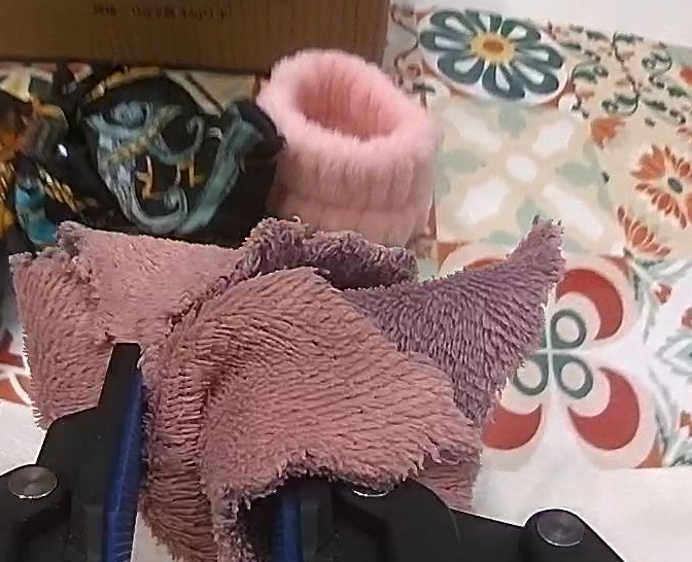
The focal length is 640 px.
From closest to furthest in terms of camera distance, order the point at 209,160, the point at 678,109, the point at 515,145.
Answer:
the point at 209,160, the point at 515,145, the point at 678,109

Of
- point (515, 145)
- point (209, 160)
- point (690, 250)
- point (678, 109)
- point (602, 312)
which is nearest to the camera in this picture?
point (209, 160)

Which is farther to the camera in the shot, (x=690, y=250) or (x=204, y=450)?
(x=690, y=250)

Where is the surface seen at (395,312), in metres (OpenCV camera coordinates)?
(0.008, 0.005, 0.107)

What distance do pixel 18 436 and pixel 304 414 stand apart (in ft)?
0.516

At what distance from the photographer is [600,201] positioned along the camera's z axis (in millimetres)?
290

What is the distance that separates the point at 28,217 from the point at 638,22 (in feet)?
1.354

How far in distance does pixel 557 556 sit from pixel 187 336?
0.225 feet

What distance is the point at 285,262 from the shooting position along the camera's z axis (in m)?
0.121

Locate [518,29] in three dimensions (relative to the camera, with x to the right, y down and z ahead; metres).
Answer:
(0.116, -0.153, 0.371)

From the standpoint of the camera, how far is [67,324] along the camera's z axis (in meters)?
0.124

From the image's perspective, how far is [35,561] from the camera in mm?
65

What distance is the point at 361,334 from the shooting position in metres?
0.098

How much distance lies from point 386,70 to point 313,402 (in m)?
0.276

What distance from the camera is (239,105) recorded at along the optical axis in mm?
223

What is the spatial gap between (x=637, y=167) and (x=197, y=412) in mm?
283

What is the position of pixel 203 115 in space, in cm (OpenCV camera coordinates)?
(-5.0, -5.8, 21.5)

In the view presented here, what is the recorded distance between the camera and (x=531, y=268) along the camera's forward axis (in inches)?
4.59

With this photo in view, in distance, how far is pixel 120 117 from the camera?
0.754 ft

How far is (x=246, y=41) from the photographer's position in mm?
298

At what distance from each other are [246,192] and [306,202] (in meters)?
0.029

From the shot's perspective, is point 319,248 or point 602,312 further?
point 602,312

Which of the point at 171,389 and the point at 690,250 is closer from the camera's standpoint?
the point at 171,389
